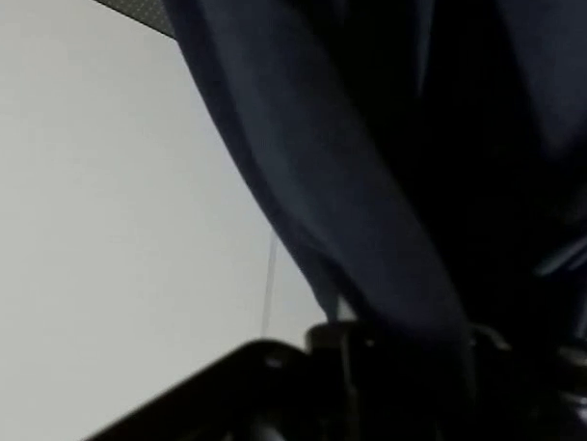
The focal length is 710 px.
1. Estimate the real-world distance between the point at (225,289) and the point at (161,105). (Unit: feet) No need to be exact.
2 feet
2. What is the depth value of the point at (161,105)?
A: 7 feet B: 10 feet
A
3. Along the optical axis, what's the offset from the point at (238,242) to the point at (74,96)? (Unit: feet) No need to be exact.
-1 foot
